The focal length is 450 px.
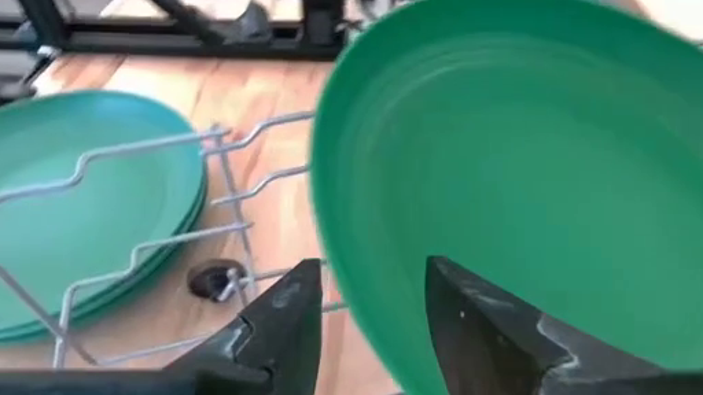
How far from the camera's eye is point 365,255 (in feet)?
0.564

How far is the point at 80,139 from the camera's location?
420 millimetres

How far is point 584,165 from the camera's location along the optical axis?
0.223 metres

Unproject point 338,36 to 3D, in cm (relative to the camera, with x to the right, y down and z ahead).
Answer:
(-1.7, -19.9, 55.9)

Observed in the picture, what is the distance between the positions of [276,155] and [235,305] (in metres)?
0.170

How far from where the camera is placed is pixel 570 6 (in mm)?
236

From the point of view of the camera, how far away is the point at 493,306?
0.257 ft

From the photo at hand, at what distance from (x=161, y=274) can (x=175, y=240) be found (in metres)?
0.069

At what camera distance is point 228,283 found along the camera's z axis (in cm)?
32.7

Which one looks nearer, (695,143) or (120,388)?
(120,388)

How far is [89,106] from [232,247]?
0.733 feet

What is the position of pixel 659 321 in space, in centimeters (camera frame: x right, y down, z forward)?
(12.5, 5.1, 18.7)

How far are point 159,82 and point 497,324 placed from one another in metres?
0.549

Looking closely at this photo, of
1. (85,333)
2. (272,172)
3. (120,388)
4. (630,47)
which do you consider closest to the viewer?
(120,388)

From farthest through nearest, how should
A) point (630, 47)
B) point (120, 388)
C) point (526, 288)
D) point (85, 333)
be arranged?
point (85, 333)
point (630, 47)
point (526, 288)
point (120, 388)

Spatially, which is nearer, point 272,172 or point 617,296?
point 617,296

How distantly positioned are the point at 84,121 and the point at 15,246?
14.3 cm

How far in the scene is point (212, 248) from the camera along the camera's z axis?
365 millimetres

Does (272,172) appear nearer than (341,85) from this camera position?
No

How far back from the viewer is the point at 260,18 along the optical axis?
0.576 m

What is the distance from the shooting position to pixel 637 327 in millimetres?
185

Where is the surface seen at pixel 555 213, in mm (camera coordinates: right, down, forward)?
(92, 7, 209)

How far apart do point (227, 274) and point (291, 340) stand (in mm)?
270
